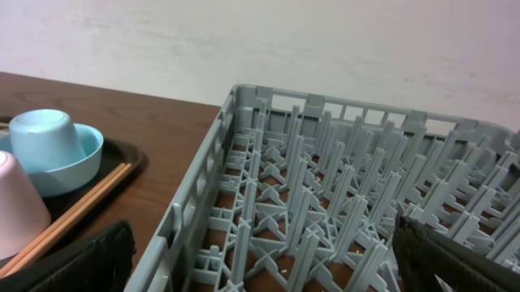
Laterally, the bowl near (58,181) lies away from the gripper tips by 229mm left.
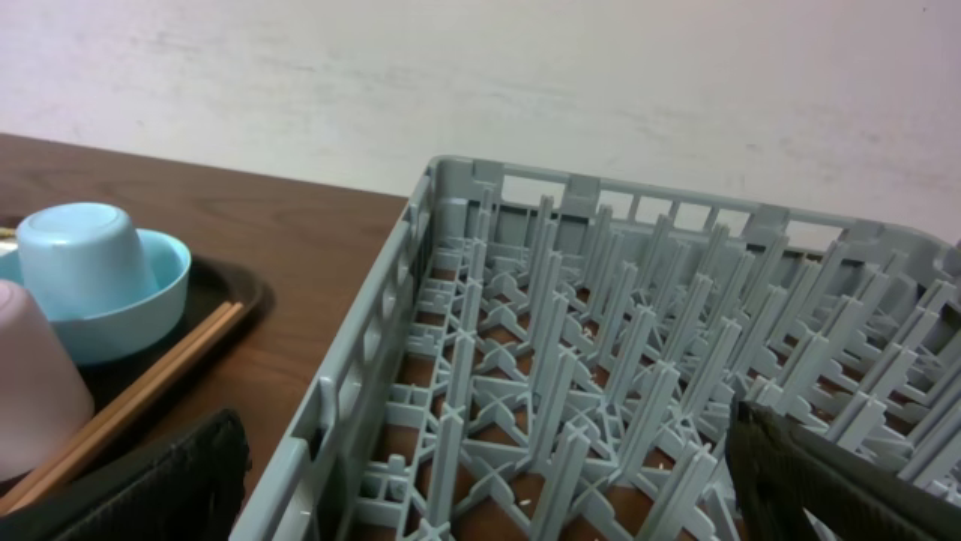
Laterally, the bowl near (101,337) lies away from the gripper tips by 231mm left.
